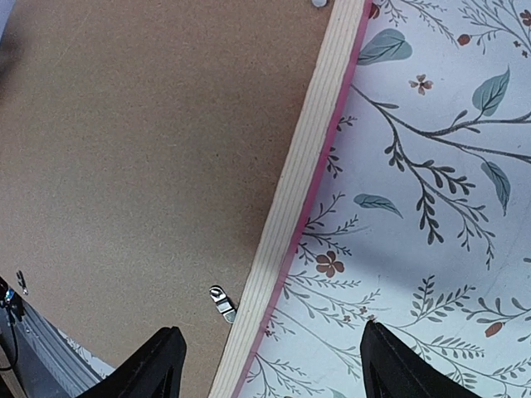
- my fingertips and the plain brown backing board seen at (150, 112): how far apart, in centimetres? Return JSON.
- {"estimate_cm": 13.9}
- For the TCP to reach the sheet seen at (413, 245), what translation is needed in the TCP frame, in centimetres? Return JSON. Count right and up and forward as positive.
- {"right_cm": 7.0, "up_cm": 1.4, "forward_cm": 3.9}
